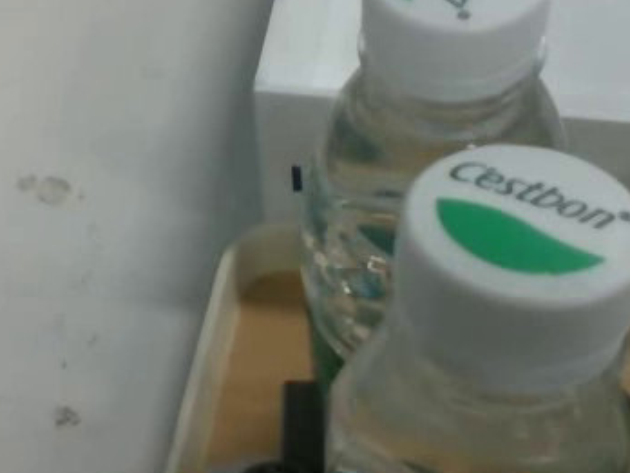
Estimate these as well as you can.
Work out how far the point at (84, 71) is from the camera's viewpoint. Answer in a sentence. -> In camera coordinates, the point at (84, 71) has a depth of 42.8 cm.
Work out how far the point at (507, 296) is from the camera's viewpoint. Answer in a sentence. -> In camera coordinates, the point at (507, 296) has a depth of 13.2 cm.
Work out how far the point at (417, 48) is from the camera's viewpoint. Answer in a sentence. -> In camera coordinates, the point at (417, 48) has a depth of 17.6 cm.
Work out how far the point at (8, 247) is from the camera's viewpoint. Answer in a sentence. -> In camera coordinates, the point at (8, 247) has a depth of 37.9 cm.
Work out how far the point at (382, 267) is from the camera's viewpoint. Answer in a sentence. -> In camera coordinates, the point at (382, 267) has a depth of 20.9 cm.
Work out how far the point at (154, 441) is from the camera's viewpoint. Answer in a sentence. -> In camera coordinates, the point at (154, 441) has a depth of 33.5 cm.
